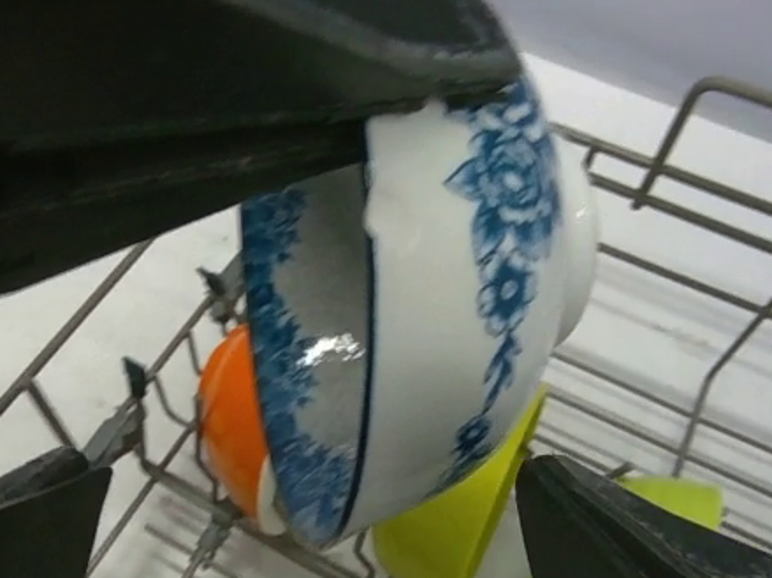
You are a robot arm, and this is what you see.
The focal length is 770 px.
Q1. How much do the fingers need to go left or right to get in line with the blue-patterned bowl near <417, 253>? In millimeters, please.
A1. Right by 16mm.

